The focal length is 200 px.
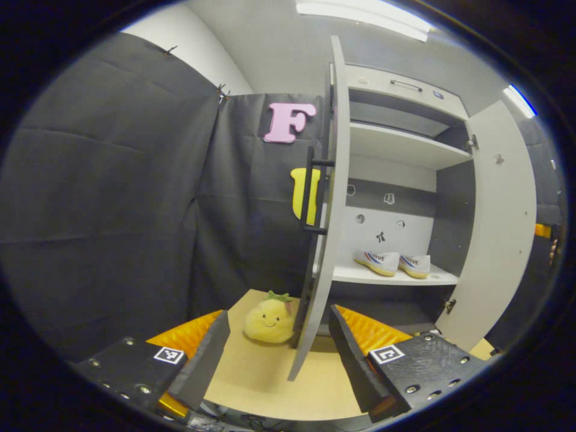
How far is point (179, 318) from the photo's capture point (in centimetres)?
84.2

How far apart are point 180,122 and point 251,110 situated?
1.567 feet

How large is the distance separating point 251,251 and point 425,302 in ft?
2.916

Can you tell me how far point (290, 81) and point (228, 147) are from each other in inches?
73.44

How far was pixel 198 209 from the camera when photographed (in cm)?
103.2

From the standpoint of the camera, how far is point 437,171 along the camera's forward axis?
60.9 centimetres

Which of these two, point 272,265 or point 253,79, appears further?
point 253,79

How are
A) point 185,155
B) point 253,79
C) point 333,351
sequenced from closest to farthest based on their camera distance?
point 333,351, point 185,155, point 253,79

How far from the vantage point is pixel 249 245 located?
3.330ft

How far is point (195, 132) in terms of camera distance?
87.7 centimetres

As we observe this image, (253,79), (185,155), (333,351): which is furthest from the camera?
(253,79)

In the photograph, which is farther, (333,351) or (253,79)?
(253,79)

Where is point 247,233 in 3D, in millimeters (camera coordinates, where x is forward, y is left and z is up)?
(1016, 219, -105)

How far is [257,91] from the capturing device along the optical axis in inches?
87.38

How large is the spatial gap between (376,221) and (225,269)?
84.0 centimetres

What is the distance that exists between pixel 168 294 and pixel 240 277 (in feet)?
1.414

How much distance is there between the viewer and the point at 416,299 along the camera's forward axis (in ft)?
1.761

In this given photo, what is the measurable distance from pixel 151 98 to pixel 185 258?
37.66 inches

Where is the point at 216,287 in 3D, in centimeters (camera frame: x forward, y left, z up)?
(102.3, 42.8, -49.2)

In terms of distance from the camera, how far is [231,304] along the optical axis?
3.353 ft

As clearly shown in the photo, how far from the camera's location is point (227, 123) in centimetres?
103.9

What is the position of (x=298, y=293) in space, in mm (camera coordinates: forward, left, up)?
(990, -63, -488)
